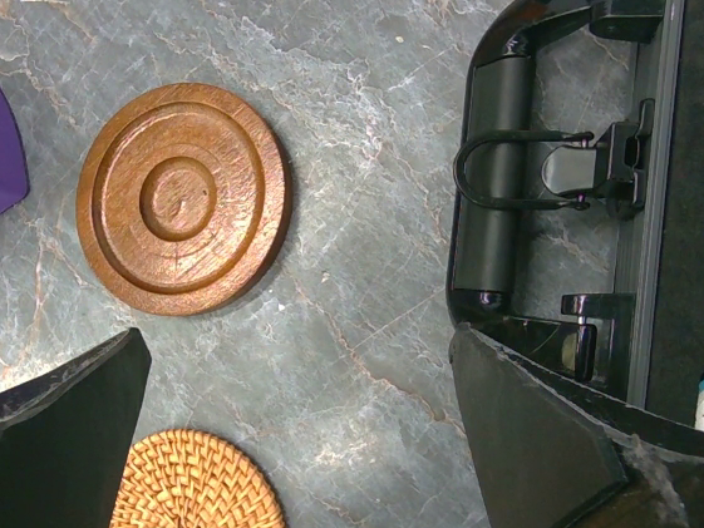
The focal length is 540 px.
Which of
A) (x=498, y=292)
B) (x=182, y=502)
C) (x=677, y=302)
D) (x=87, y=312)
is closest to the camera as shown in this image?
(x=677, y=302)

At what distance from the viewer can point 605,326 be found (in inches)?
6.79

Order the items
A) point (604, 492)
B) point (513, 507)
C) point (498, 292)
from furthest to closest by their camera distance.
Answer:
point (498, 292)
point (513, 507)
point (604, 492)

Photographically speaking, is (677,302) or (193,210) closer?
(677,302)

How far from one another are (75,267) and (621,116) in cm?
25.7

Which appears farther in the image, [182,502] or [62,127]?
[62,127]

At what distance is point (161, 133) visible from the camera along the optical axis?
25.4cm

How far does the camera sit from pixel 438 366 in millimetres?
227

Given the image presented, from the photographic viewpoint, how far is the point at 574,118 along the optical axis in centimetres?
22.5

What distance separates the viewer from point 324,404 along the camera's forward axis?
235 mm

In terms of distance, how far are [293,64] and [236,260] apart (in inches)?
3.73

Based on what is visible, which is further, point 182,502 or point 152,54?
point 152,54

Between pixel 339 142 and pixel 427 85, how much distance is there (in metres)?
0.044

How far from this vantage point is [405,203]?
0.774 feet

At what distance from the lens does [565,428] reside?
0.087 m

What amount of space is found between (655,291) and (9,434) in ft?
0.546

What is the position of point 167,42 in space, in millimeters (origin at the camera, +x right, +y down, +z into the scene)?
(-93, -112, 268)

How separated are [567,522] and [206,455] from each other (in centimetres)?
18.7

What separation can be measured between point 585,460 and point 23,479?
86 mm

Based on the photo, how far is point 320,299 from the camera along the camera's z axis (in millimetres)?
240

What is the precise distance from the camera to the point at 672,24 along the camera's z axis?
17.2cm

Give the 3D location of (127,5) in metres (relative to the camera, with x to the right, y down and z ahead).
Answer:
(-0.117, -0.134, 0.275)

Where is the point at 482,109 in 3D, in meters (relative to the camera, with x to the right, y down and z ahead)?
(0.049, -0.059, 0.214)
